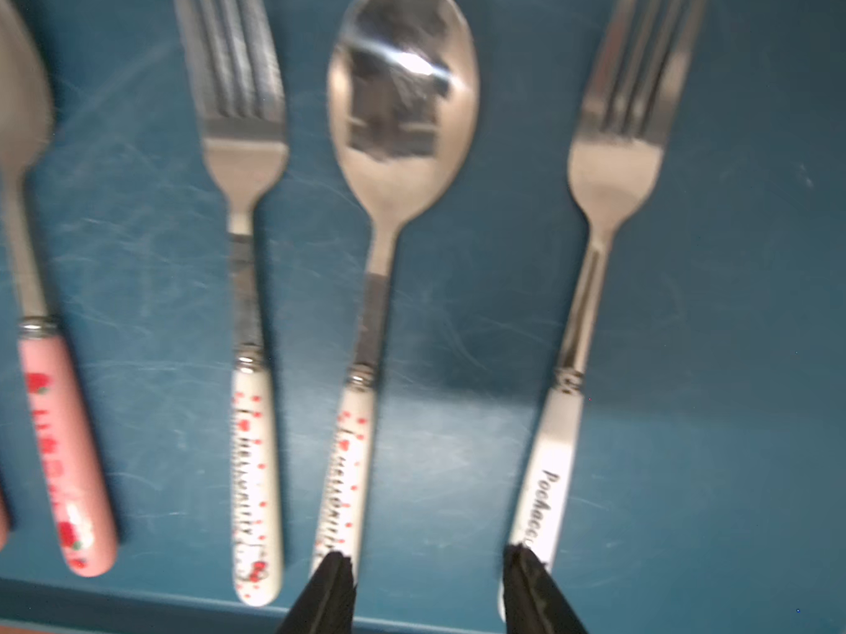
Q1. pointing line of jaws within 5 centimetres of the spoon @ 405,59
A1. No

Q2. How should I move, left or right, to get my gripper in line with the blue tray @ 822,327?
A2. right

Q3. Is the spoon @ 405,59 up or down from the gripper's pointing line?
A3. up

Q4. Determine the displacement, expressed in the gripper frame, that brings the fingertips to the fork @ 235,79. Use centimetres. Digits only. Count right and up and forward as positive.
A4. (-5.6, +9.6, +7.0)

